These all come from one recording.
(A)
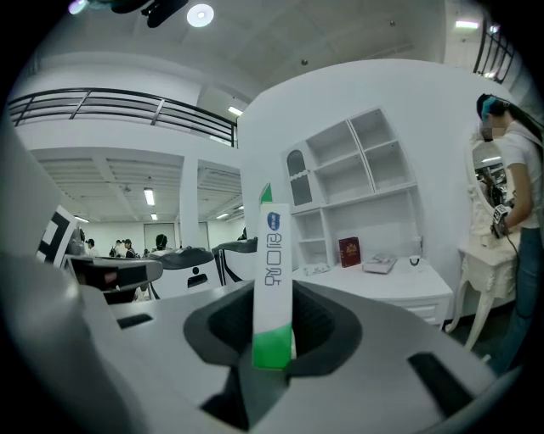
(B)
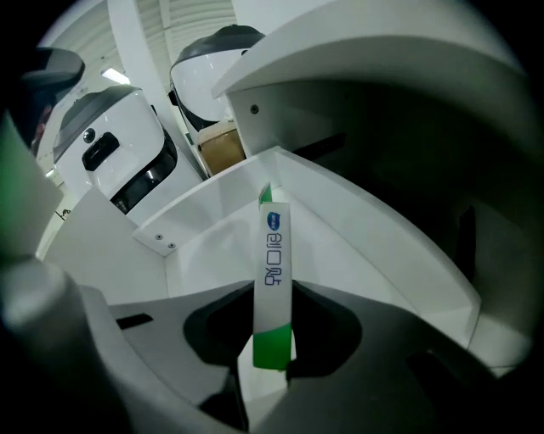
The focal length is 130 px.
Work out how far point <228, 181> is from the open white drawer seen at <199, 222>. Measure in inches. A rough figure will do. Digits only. 4
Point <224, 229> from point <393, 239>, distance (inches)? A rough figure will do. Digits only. 10
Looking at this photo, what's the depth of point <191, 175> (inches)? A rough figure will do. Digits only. 24
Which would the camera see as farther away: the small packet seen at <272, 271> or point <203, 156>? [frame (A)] point <203, 156>
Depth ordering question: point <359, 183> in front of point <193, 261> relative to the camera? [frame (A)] No.
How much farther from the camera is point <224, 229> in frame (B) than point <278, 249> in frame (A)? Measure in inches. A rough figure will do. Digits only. 5
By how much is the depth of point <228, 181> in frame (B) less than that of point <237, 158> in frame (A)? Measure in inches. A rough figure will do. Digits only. 84
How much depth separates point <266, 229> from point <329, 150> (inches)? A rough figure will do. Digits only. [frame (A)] 42
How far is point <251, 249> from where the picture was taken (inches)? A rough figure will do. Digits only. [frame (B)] 8
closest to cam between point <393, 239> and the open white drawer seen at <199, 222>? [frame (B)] point <393, 239>
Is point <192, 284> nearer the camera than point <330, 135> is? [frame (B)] Yes.
